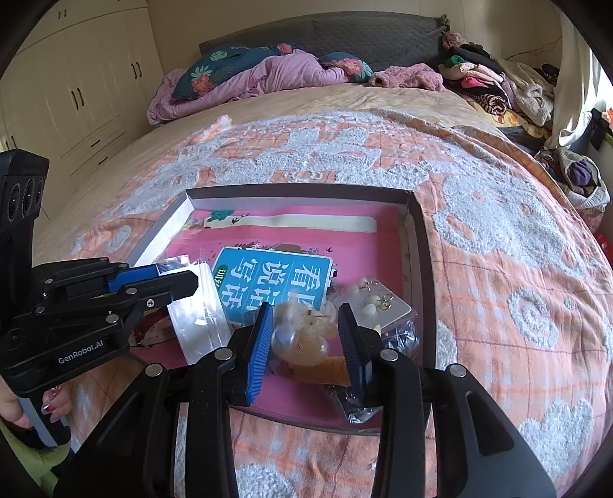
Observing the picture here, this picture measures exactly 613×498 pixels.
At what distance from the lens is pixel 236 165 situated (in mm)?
408

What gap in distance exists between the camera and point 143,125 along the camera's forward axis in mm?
1814

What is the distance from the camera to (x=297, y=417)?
13.2 centimetres

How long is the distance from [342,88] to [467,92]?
78.7cm

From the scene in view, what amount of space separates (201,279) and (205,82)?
1.45 meters

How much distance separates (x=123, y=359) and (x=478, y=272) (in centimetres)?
36.8

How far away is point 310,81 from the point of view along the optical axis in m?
1.07

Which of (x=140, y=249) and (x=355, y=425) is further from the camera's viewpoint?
(x=140, y=249)

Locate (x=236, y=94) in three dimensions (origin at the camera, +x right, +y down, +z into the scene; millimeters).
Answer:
(-411, -950, 1147)

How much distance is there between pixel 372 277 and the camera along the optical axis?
0.672 ft

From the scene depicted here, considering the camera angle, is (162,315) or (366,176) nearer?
(162,315)

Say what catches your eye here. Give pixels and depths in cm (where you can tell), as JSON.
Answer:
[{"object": "translucent hair clip", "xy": [302, 333]}, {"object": "grey padded headboard", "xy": [325, 35]}, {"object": "bed", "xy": [498, 237], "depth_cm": 21.1}, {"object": "shallow box tray", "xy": [417, 245], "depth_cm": 19.7}]

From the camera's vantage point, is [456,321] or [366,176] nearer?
[456,321]

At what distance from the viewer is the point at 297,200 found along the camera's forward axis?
274 millimetres

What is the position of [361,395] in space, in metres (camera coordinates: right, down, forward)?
(0.019, 0.049, 0.068)

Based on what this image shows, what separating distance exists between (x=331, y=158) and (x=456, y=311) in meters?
0.31

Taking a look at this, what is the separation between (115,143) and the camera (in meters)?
1.56

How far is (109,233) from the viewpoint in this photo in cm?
34.1
